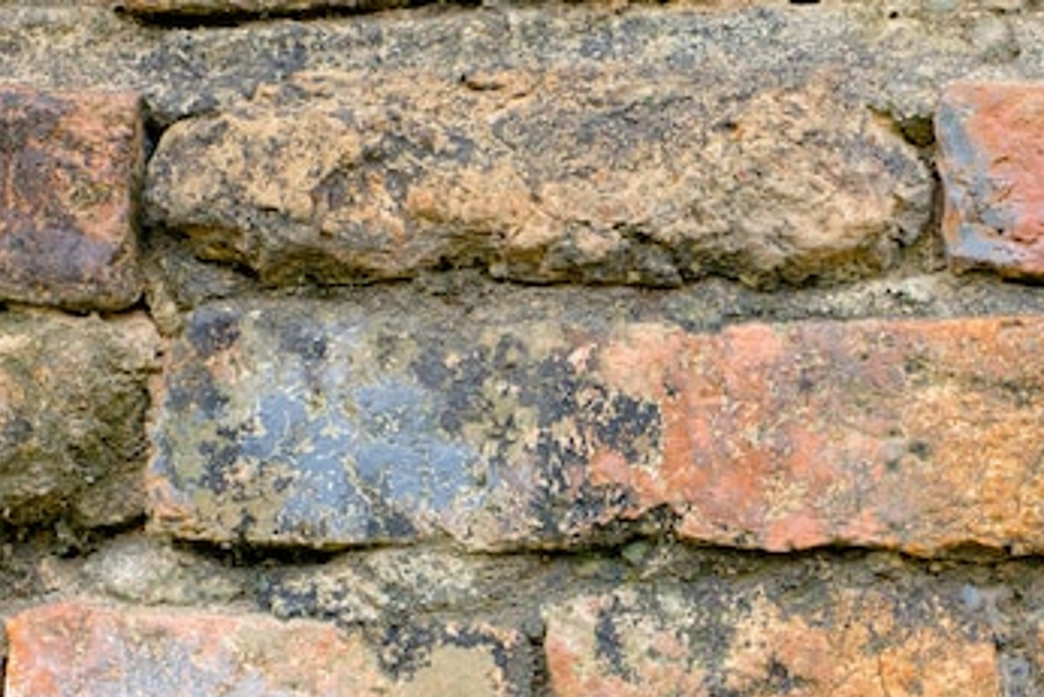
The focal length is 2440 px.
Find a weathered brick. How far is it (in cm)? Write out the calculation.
Location: (541, 176)
Edges: (155, 176), (927, 182)
Size in the image = √((927 - 155)² + (182 - 176)²) = 772 px
Actual size ≈ 18.9 cm
Distance = focal length × actual size / size in the image = 2440 × 18.9 / 772 = 59.7 cm
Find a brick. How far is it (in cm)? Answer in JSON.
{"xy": [650, 429], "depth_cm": 59.6}
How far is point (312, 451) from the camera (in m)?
0.60
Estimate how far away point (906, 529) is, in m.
0.60
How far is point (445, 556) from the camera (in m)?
0.60
